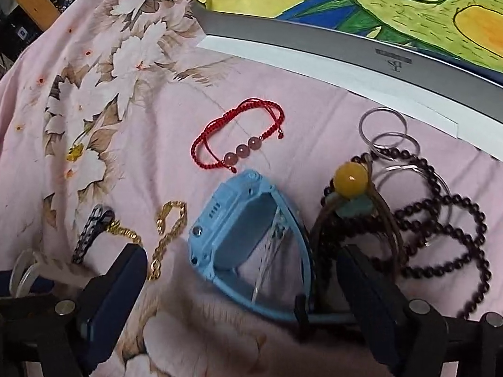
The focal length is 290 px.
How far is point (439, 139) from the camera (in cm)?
14.1
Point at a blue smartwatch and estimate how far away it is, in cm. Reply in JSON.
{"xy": [247, 239], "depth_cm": 13.8}
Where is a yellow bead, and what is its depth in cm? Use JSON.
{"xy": [351, 178], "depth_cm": 13.3}
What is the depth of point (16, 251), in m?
0.201
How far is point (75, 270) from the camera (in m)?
0.164
